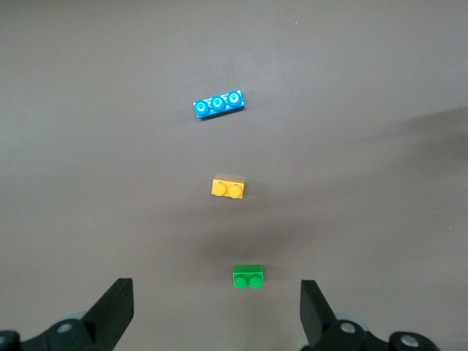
Q1. Before grasping the yellow block, what lateral and vertical alignment move is needed in centimetres? Just the number. Positive means right and down.
A1. 0.0, -0.9

Q2. In the wrist-mounted camera's picture, how far above or below the tool's aim does the blue three-stud brick appear in centimetres? Just the number. Use signs: + is down.
A2. -17.2

